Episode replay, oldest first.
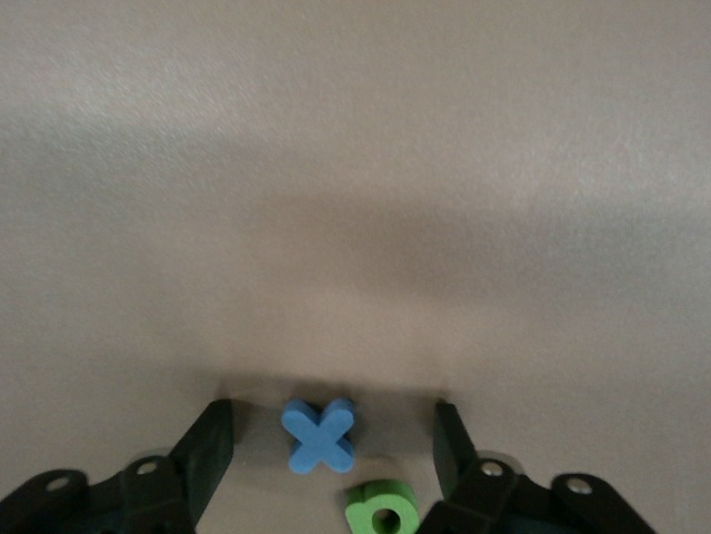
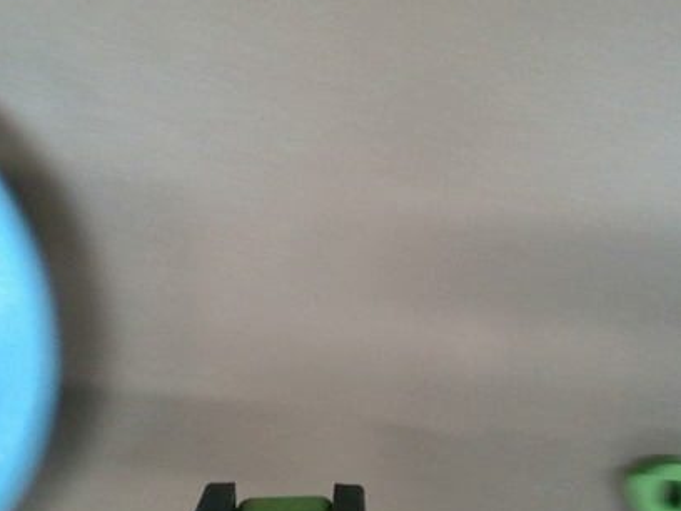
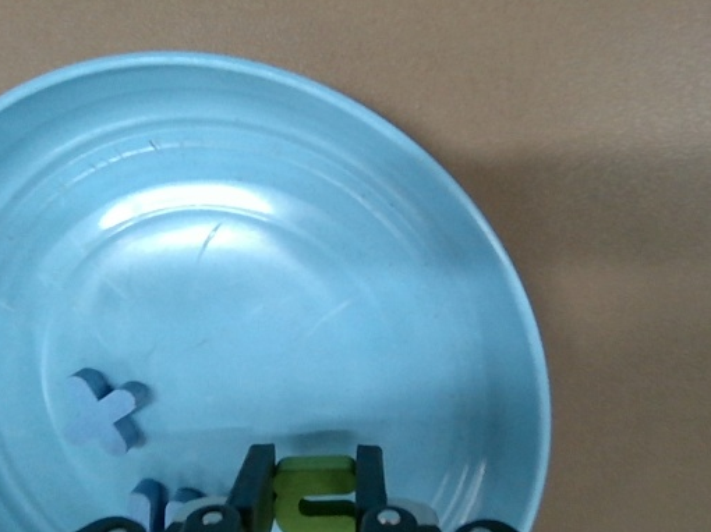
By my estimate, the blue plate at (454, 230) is 139 mm from the camera.
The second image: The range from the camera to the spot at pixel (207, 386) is 228 mm.
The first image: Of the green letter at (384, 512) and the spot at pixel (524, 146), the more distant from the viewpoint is the green letter at (384, 512).
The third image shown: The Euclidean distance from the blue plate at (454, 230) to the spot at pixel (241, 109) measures 65 mm.
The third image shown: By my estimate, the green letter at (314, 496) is 151 mm from the camera.
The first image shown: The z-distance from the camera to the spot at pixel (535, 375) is 148 mm.
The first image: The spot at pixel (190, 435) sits 129 mm from the camera.
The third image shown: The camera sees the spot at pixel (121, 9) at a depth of 159 mm.
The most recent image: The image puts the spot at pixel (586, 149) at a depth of 154 mm.
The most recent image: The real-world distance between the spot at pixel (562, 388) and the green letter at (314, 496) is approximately 82 mm.
